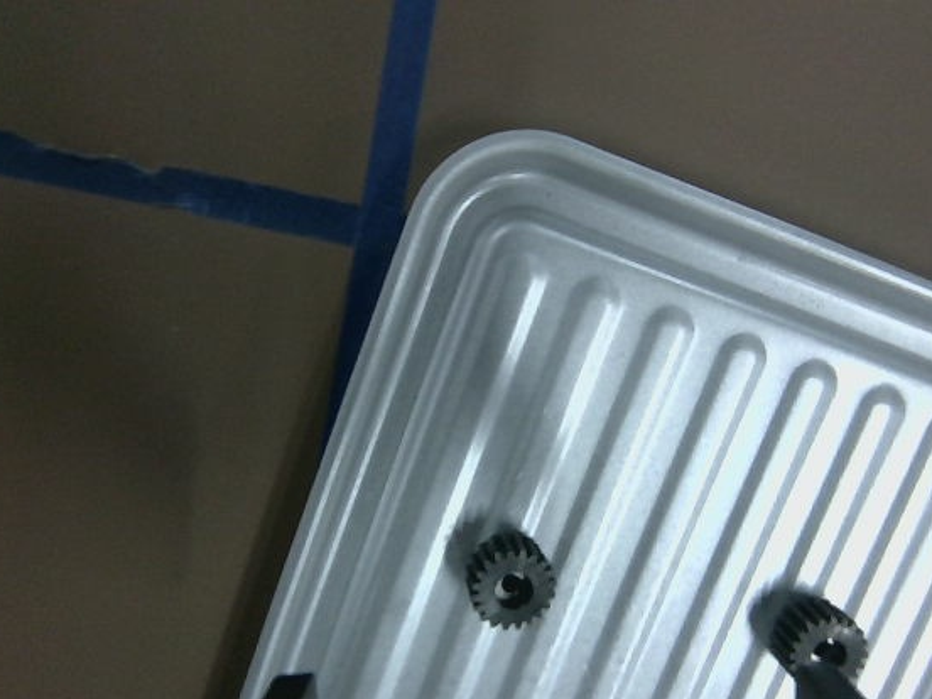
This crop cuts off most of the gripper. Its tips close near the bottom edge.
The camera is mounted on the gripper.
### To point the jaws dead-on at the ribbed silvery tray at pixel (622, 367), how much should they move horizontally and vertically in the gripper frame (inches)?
right by 0.8 inches, up by 2.5 inches

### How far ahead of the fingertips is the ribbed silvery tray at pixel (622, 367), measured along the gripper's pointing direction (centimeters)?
4.3 centimeters

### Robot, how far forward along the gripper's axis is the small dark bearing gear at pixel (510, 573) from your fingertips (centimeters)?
3.9 centimeters

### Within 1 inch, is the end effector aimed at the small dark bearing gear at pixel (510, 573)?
yes

